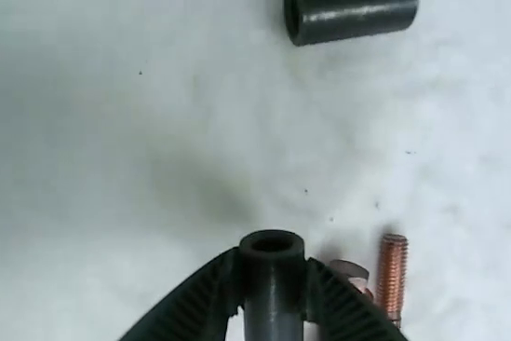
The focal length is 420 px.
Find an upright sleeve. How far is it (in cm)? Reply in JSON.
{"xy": [272, 317], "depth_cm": 12.9}
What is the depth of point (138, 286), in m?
0.14
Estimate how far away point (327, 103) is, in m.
0.15
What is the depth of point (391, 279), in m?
0.16
